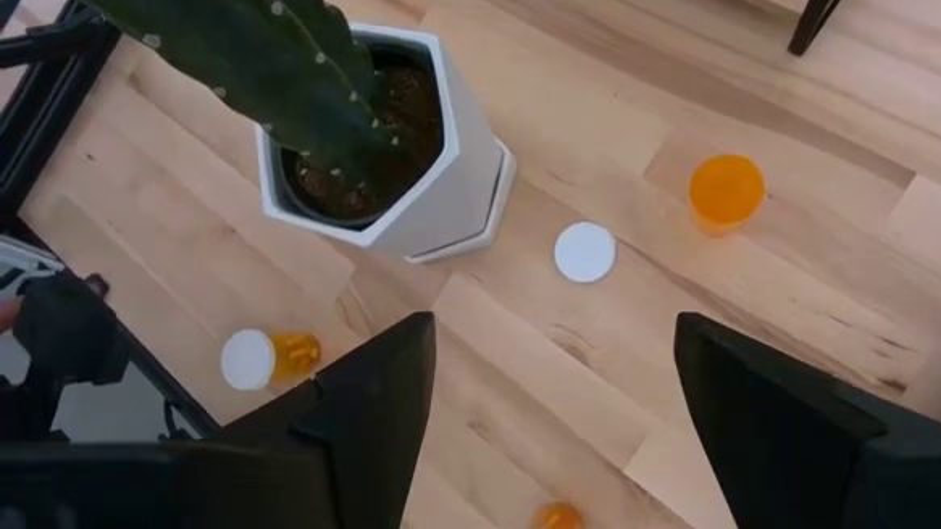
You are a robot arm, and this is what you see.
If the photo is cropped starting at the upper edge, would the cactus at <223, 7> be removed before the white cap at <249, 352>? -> yes
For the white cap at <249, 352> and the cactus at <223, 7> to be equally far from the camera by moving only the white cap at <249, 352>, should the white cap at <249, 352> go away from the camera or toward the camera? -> toward the camera
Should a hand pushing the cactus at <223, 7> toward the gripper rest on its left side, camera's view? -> yes
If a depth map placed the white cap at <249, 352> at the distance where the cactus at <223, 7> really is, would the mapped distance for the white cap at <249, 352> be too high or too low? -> too low
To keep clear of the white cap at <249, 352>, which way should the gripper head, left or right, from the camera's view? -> right
